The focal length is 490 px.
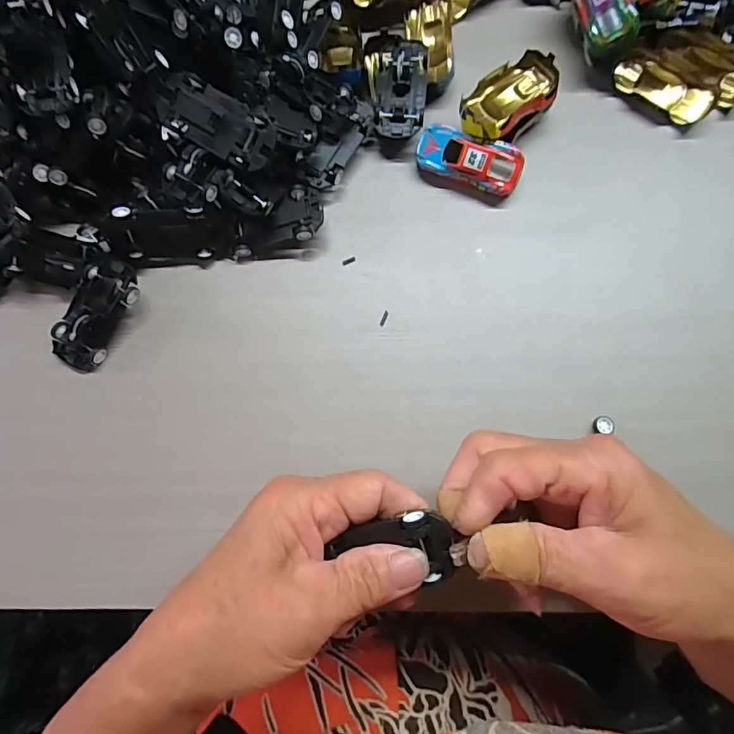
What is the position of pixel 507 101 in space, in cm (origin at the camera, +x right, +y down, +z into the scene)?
(8.6, -16.3, 30.2)

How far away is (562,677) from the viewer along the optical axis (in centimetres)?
29.2

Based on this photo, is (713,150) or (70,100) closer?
(70,100)

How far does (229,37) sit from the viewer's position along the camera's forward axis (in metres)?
0.266

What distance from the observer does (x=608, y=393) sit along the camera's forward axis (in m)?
0.275

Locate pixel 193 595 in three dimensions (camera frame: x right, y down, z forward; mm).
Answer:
(-63, 83, 179)

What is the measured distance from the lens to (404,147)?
31.2 cm

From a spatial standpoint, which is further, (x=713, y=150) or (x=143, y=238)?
(x=713, y=150)

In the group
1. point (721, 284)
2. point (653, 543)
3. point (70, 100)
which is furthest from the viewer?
point (721, 284)

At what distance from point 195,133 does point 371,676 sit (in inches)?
12.20

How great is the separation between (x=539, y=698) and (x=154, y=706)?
20.7 cm

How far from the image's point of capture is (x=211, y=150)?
10.48 inches

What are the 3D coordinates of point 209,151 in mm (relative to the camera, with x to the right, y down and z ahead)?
(-85, -116, 266)

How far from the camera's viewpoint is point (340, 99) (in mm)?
294

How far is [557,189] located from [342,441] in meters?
0.201

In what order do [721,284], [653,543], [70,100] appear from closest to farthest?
[653,543] → [70,100] → [721,284]

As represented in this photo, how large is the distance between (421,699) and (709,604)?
0.157m

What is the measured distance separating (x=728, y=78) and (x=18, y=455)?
1.615 feet

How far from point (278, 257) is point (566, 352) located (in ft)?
0.582

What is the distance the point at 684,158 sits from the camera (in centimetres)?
31.3

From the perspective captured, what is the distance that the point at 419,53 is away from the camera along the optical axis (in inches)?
11.97

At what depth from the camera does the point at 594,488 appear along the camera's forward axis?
0.183 meters
